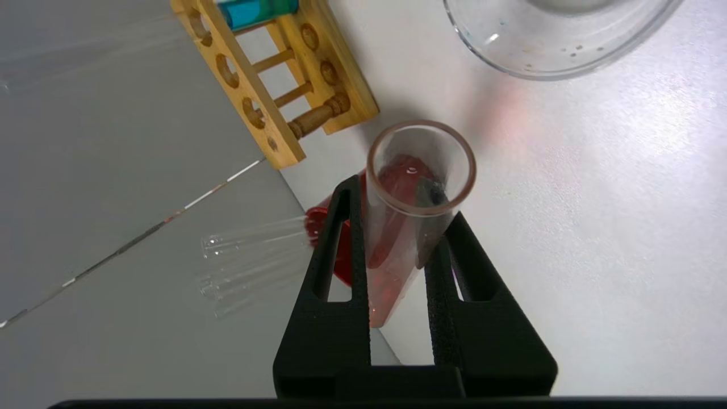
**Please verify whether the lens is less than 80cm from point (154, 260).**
yes

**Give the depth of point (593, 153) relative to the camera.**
19.8cm from the camera.

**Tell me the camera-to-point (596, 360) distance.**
28.7cm from the camera.

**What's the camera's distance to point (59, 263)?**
Somewhere near 33.4cm.

